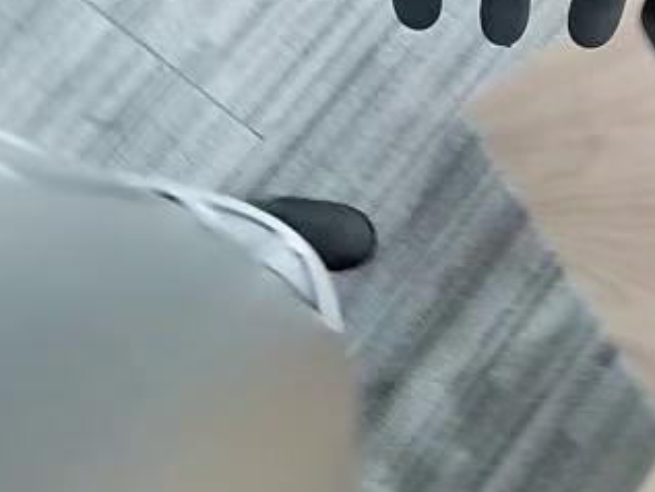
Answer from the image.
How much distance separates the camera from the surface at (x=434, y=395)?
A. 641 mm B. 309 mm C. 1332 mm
A
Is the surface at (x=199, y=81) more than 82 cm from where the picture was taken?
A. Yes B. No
B
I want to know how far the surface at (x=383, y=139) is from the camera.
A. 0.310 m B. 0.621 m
B
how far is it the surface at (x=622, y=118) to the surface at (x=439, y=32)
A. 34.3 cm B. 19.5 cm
A
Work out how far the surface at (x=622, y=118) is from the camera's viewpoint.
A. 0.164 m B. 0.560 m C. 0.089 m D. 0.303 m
D
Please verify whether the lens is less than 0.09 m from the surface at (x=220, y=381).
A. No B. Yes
A
